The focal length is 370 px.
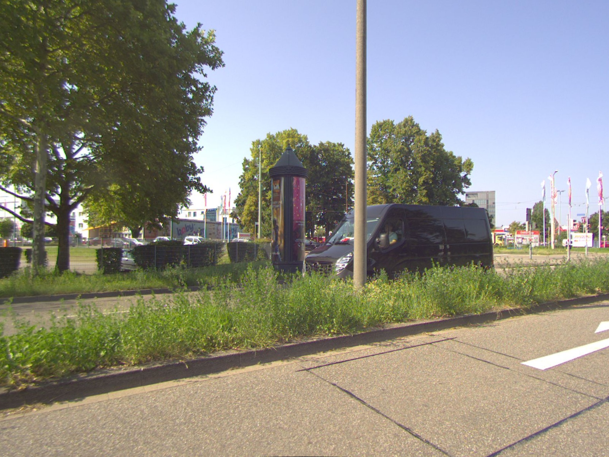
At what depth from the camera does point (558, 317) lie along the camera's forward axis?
6.93 metres

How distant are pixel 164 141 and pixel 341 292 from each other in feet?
39.6

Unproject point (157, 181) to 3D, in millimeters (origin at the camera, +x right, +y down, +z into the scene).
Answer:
(-7533, -2336, 19229)

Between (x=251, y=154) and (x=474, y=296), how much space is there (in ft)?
238

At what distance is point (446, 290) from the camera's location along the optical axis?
22.5ft

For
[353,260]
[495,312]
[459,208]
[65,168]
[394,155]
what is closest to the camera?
[353,260]

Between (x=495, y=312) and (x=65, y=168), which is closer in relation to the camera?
(x=495, y=312)

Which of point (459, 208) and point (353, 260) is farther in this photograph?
point (459, 208)

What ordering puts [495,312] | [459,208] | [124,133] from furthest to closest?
1. [459,208]
2. [124,133]
3. [495,312]

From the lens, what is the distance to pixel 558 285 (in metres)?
8.47

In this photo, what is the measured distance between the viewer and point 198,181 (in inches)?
731

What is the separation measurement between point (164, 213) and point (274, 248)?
24.9 feet

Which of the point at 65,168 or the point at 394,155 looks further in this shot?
the point at 394,155

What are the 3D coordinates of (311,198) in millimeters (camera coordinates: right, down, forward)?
(1280, -5393, 71154)

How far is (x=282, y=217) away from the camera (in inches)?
612

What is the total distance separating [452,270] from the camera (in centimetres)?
760

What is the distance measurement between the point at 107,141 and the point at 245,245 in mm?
16252

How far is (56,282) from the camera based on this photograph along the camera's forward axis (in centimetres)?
1042

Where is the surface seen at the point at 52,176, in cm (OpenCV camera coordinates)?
(-1281, -253, 1918)

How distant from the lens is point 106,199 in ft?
83.7

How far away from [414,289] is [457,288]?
45.4 inches

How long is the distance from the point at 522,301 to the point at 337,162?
2771 inches

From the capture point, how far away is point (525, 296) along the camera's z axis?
7.52 meters
